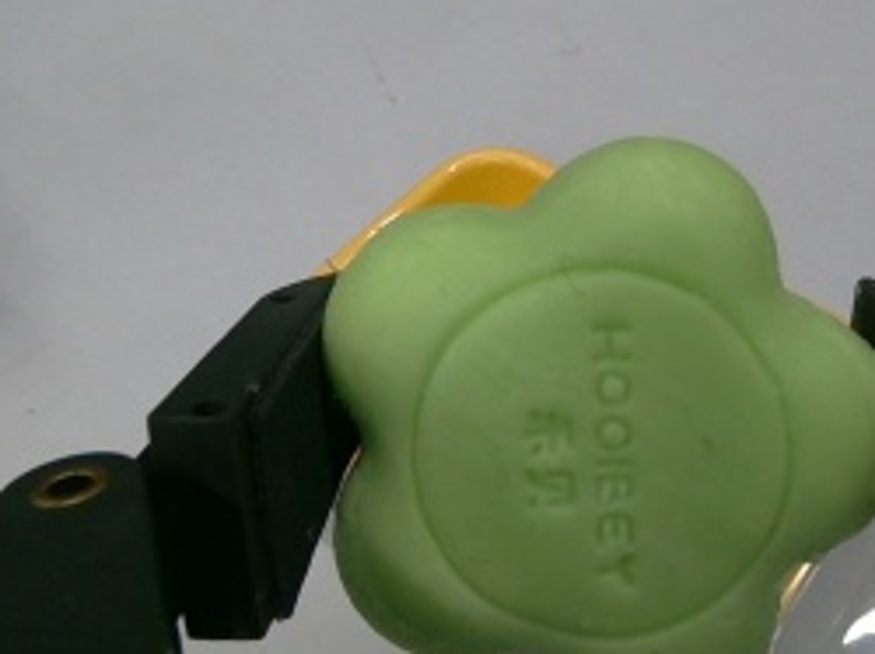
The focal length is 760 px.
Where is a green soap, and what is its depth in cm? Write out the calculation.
Location: (631, 424)
Opposite edges: (362, 607), (786, 291)
Apparent size = sqrt((786 - 362)^2 + (607 - 291)^2) = 529 px
Real size: about 5.3 cm
Distance from the camera = focal length * real size / apparent size = 760 * 5.3 / 529 = 7.6 cm
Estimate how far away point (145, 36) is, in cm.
31.4
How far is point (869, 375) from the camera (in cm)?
7.8
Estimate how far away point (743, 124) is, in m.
0.267
